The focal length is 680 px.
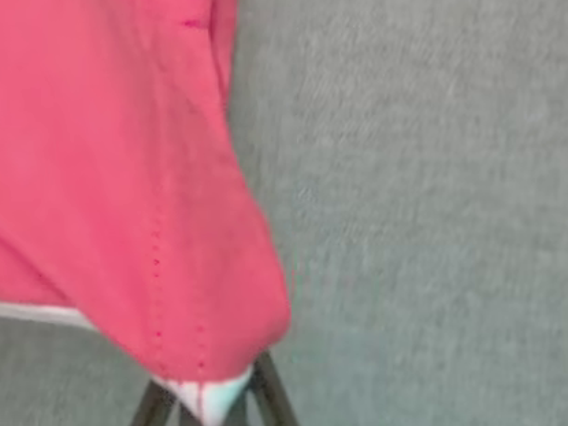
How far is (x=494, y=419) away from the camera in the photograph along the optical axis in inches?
7.30

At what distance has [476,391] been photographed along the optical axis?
0.187 meters

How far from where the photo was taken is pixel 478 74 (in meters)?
0.214

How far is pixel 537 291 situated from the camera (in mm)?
197

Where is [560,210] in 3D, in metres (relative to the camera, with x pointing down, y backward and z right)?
(0.000, -0.204, 0.078)

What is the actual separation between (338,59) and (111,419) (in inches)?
4.90

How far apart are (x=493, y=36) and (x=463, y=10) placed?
12 mm

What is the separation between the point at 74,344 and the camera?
0.182m

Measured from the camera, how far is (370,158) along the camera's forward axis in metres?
0.203

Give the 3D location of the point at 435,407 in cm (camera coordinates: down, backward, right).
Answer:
(5.3, -18.5, 4.1)

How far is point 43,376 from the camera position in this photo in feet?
0.591

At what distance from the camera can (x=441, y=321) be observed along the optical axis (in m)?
0.191

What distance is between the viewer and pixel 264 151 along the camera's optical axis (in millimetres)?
199

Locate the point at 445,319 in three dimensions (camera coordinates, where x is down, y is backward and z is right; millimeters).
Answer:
(30, -192, 44)
